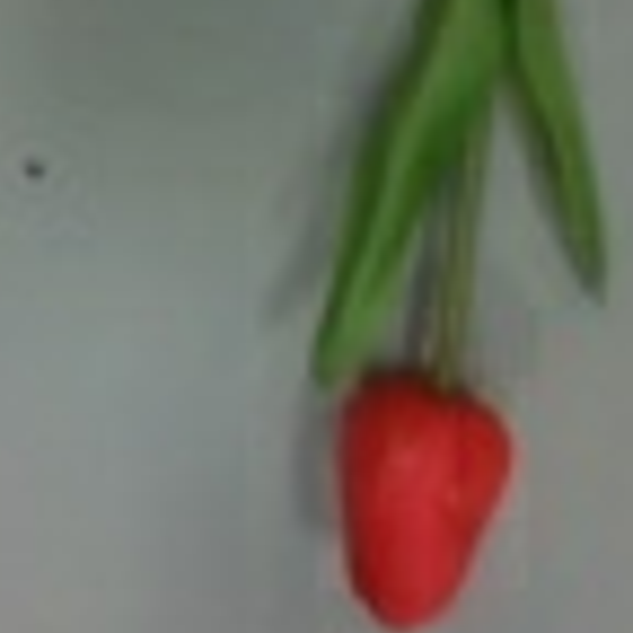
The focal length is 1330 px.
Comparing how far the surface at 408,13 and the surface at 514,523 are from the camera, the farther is the surface at 514,523.
